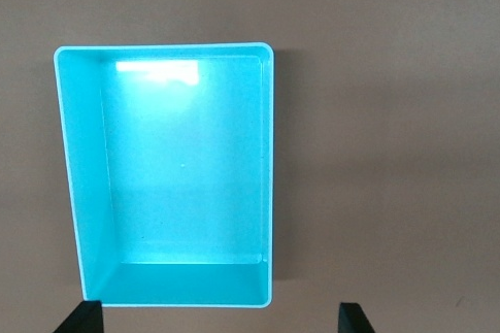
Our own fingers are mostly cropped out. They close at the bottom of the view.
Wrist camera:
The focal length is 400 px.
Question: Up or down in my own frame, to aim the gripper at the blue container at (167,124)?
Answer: up

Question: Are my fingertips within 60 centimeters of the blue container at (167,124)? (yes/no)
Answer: yes

